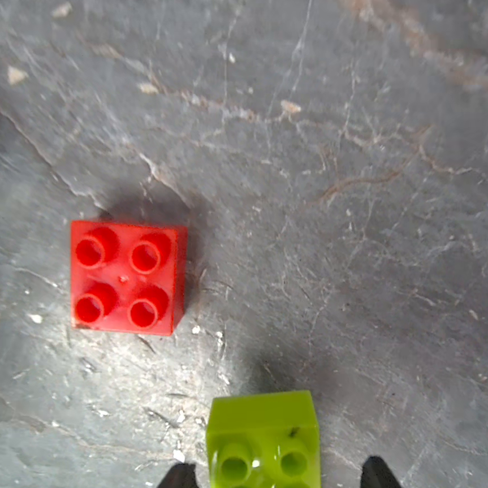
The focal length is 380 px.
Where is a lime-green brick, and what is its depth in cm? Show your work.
Location: (262, 431)
Opposite edges: (209, 469), (319, 460)
Apparent size = sqrt((319 - 209)**2 + (469 - 460)**2) = 110 px
Real size ~ 3.2 cm
Distance = focal length * real size / apparent size = 380 * 3.2 / 110 = 11.1 cm
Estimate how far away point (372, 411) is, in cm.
14.8
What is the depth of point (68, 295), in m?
0.135
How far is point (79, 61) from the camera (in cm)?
12.2
